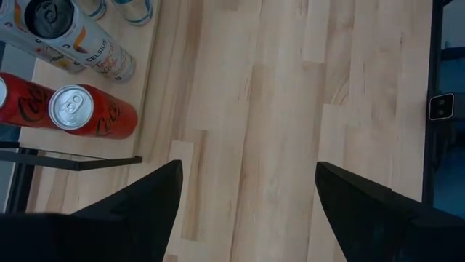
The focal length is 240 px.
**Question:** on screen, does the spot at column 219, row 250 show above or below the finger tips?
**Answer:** below

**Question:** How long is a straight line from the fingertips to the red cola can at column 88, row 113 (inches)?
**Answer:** approx 9.7 inches

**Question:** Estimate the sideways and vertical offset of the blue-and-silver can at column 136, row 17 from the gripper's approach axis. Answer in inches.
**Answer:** left: 6.9 inches, up: 4.1 inches

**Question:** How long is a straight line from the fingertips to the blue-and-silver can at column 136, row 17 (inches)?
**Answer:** approx 15.4 inches

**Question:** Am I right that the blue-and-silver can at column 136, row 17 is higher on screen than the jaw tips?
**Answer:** yes

